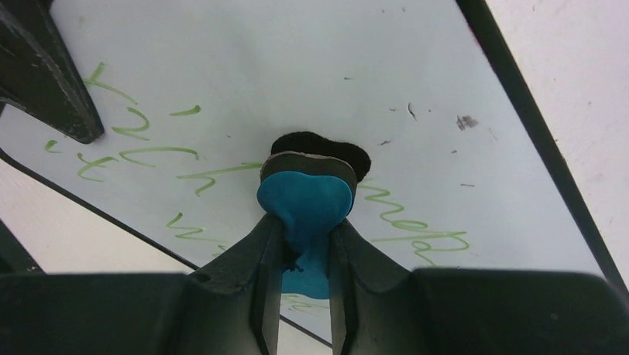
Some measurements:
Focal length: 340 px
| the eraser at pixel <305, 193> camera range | 11.8 centimeters. |
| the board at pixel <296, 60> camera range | 9.8 centimeters. |
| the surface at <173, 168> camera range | 14.7 centimeters. |
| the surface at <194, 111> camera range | 12.1 centimeters. |
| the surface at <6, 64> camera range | 11.1 centimeters. |
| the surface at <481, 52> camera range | 8.7 centimeters. |
